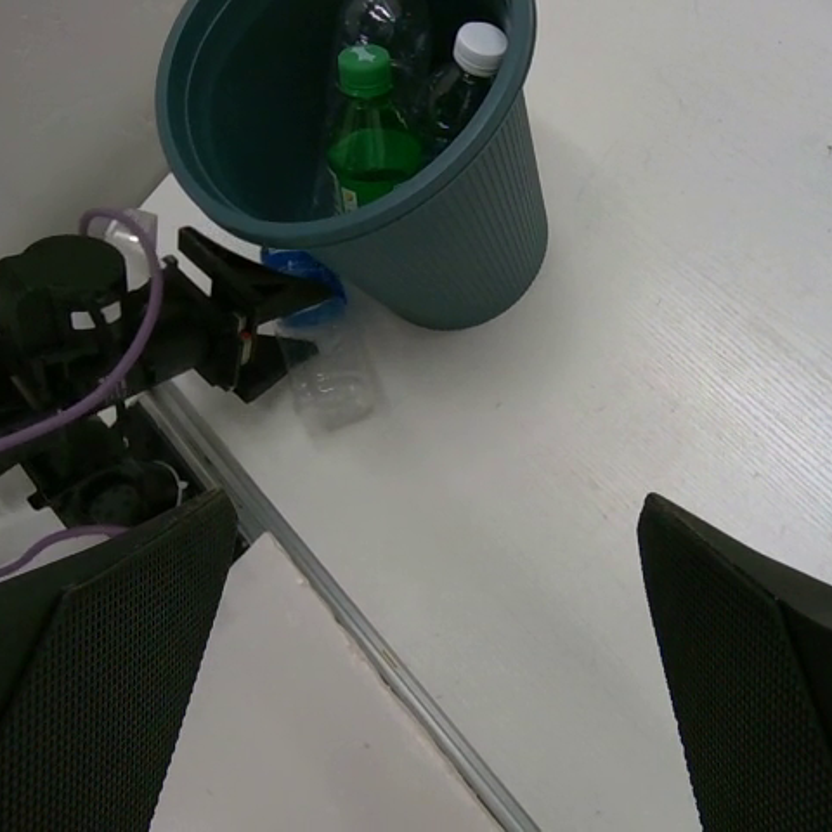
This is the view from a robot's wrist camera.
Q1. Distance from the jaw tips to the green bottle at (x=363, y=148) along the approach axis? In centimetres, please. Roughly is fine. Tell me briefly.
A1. Still 31 cm.

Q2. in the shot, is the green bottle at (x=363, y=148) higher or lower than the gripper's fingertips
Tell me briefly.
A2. In the shot, the green bottle at (x=363, y=148) appears higher than the gripper's fingertips.

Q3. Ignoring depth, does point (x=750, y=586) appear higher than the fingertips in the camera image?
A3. No.

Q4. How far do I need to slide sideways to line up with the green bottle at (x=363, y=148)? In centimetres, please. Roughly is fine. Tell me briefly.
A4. Roughly 6 cm left.

